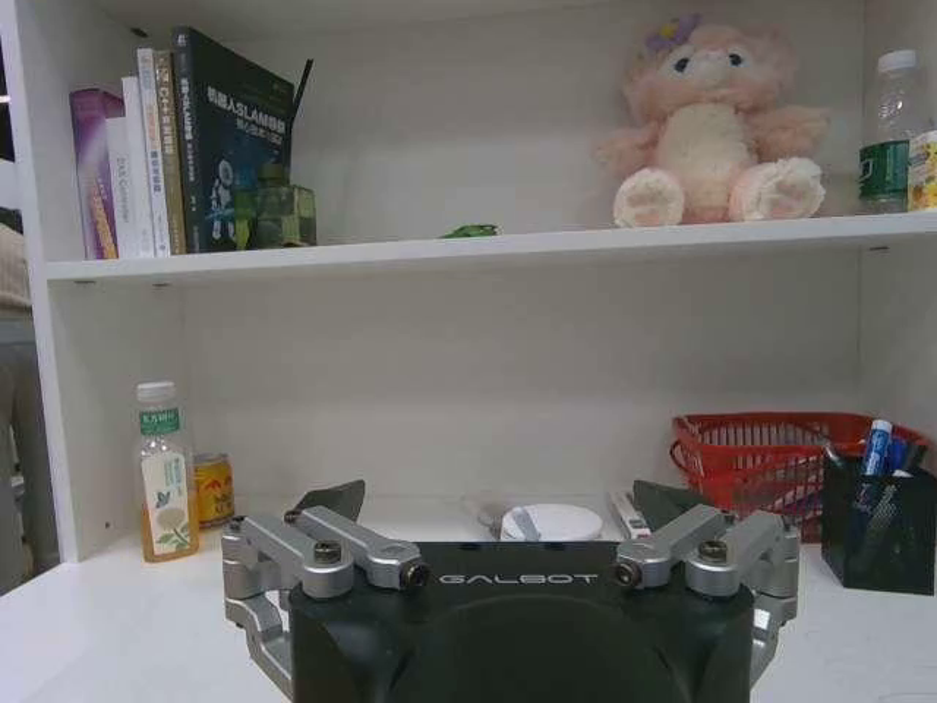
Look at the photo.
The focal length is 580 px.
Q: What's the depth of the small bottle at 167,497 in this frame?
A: About 65.7 cm
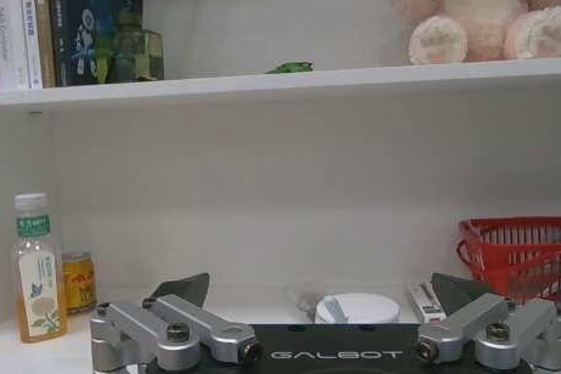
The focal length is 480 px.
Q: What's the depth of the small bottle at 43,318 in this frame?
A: About 66.0 cm
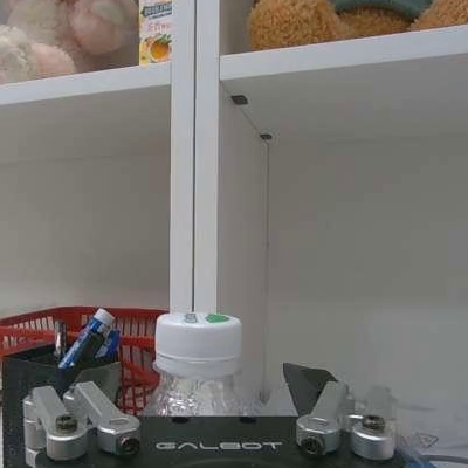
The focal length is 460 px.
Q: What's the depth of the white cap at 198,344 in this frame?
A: About 16.0 cm
